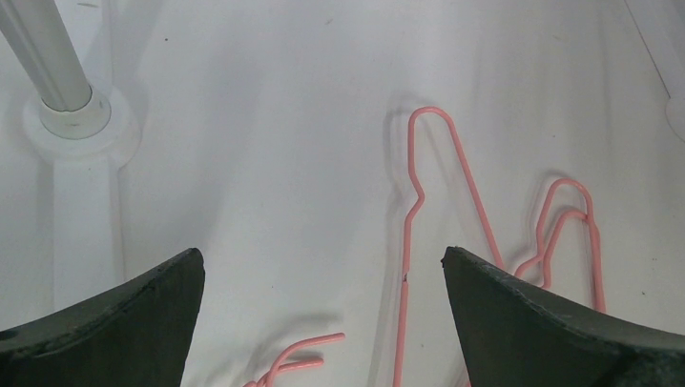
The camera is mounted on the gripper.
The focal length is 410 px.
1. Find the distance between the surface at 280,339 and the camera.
The surface at 280,339 sits about 23.6 centimeters away.
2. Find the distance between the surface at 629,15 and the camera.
The surface at 629,15 sits about 44.0 centimeters away.
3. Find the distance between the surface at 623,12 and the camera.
The surface at 623,12 sits about 44.0 centimeters away.
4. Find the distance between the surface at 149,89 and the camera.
The surface at 149,89 sits about 28.0 centimeters away.
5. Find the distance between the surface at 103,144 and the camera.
The surface at 103,144 sits about 23.2 centimeters away.
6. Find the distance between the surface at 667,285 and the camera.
The surface at 667,285 sits about 31.6 centimeters away.
